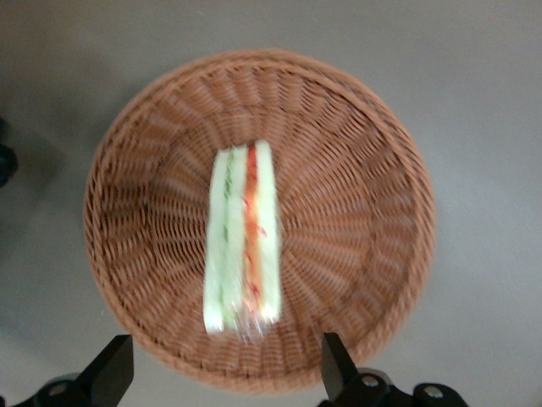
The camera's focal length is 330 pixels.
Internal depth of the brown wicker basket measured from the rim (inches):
1.8 inches
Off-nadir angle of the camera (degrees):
10 deg
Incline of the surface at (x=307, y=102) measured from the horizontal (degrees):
59 deg
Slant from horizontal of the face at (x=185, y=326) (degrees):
52 deg
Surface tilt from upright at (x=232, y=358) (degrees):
33 deg
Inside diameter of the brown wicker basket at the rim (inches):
10.8 inches
